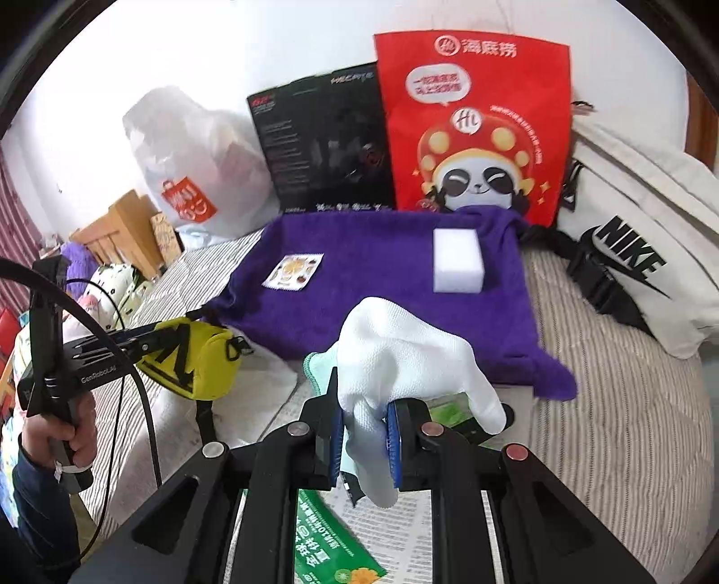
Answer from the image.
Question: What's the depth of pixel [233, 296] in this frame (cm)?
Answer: 29.9 cm

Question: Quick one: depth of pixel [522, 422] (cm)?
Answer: 17.7 cm

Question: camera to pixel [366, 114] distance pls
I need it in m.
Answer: 0.297 m

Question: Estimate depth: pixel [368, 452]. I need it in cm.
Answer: 9.6 cm

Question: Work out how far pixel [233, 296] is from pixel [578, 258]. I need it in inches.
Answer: 16.3 in

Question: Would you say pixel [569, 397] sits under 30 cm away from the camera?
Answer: yes

